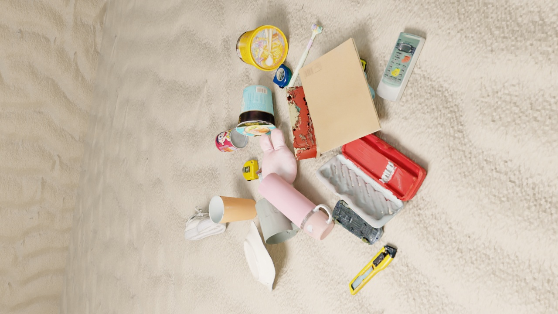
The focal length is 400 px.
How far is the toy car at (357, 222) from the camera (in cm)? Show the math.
Endpoints: (334, 207), (379, 238)
Actual size ≈ 11.8 cm
Apparent size = sqrt((379 - 334)^2 + (238 - 207)^2) = 55 px
Distance from the camera = focal length * actual size / apparent size = 400 * 11.8 / 55 = 85.8 cm
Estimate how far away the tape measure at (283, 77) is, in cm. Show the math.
Endpoints: (289, 68), (276, 84)
Actual size ≈ 5.6 cm
Apparent size = sqrt((289 - 276)^2 + (84 - 68)^2) = 21 px
Distance from the camera = focal length * actual size / apparent size = 400 * 5.6 / 21 = 106.7 cm
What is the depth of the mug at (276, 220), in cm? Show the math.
Endpoints: (256, 202), (295, 235)
Actual size ≈ 13.0 cm
Apparent size = sqrt((295 - 256)^2 + (235 - 202)^2) = 51 px
Distance from the camera = focal length * actual size / apparent size = 400 * 13.0 / 51 = 102.0 cm
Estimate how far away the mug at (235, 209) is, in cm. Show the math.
Endpoints: (208, 209), (256, 209)
Actual size ≈ 13.5 cm
Apparent size = 256 - 208 = 48 px
Distance from the camera = focal length * actual size / apparent size = 400 * 13.5 / 48 = 112.5 cm
